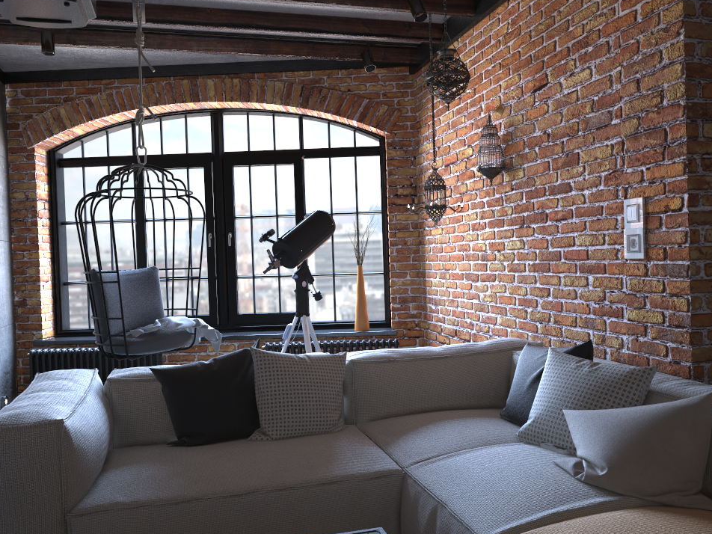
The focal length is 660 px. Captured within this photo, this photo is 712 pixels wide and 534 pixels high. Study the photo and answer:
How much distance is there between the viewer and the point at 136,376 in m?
2.84

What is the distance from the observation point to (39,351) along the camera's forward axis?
5272mm

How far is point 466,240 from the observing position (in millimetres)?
4478

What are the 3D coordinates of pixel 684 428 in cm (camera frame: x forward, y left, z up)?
(195, -97, -48)

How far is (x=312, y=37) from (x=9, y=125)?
2673mm

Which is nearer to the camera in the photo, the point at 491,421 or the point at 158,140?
the point at 491,421

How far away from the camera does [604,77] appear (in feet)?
9.79

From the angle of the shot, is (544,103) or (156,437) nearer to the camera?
(156,437)

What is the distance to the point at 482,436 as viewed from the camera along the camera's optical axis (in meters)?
2.56

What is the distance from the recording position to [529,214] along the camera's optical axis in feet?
12.0

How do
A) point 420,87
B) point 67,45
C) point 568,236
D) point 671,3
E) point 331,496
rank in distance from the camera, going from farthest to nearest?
point 420,87 > point 67,45 > point 568,236 > point 671,3 > point 331,496

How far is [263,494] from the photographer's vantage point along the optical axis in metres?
2.22

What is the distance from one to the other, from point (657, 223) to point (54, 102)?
479 cm

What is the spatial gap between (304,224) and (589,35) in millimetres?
2250

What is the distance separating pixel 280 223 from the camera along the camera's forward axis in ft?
142

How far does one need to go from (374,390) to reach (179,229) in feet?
134

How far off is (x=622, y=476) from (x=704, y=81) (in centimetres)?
157

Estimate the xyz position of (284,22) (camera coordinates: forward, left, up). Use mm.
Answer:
(4333, 465, 1597)

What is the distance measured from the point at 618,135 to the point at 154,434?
7.79 ft

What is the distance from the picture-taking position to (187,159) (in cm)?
570

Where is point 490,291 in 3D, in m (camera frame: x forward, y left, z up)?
(4.17, -0.85, -0.15)

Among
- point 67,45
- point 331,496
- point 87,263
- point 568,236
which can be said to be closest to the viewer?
point 331,496

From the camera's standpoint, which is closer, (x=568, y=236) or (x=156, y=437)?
(x=156, y=437)
